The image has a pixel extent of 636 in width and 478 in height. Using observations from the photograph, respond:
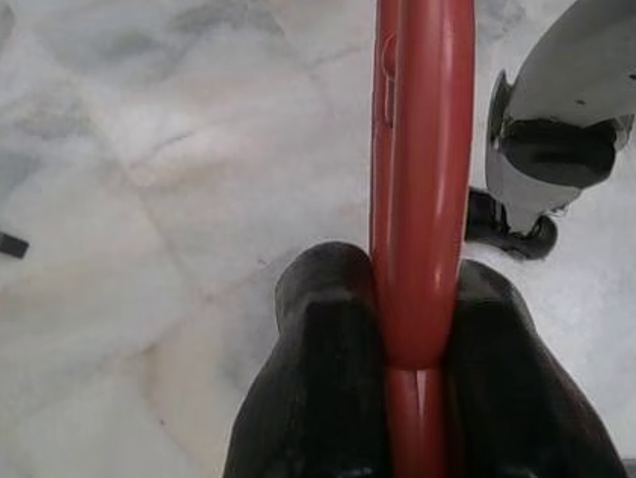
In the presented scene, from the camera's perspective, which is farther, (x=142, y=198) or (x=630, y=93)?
(x=142, y=198)

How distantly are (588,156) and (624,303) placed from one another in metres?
0.465

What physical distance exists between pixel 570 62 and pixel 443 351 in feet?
1.127

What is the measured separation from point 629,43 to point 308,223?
0.530 meters

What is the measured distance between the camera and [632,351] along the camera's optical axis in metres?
0.787

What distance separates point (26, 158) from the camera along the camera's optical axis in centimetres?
81.9

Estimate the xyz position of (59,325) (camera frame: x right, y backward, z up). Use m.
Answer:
(-0.320, -0.779, -0.108)

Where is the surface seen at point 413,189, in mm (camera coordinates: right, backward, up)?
(10, -67, 5)

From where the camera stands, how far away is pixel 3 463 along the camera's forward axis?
75.3cm

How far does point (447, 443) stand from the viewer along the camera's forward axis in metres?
0.067

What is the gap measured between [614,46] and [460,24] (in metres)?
0.311

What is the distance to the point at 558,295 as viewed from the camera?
31.29 inches

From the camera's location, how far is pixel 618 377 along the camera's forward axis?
780 mm

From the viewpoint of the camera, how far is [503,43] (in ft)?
2.870

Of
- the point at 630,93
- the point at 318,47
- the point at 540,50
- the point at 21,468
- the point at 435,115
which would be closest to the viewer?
the point at 435,115

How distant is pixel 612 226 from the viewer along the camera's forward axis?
0.819 metres

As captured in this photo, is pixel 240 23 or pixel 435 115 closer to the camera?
pixel 435 115

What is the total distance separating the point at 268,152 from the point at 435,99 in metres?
0.772

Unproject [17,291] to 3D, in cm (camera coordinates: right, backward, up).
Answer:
(-37.6, -78.6, -6.5)

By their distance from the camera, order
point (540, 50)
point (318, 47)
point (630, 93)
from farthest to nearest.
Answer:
point (318, 47) > point (540, 50) > point (630, 93)

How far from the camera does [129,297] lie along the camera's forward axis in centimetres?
78.7

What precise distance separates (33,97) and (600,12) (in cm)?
74.4
